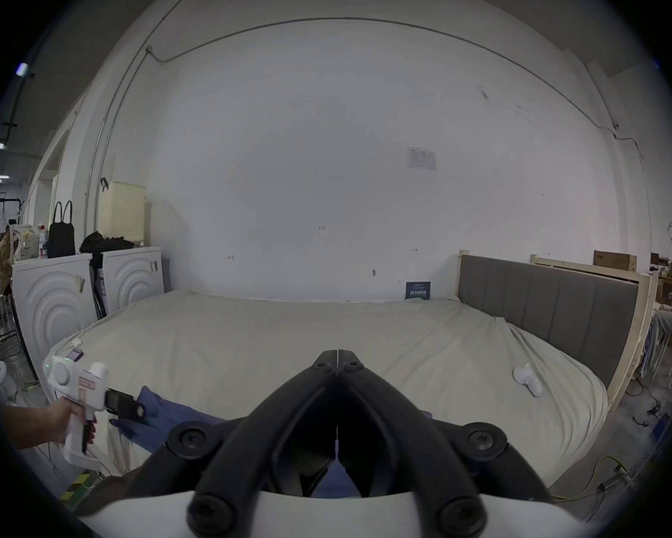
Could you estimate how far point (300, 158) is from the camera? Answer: 1276 mm from the camera.
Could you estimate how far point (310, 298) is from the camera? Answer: 1378 mm from the camera.
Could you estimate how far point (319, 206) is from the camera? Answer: 1313 mm from the camera.
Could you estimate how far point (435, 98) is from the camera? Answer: 1191 mm from the camera.
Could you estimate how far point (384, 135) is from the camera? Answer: 1248 mm from the camera.
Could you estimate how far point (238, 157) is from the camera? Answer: 1278 mm from the camera.
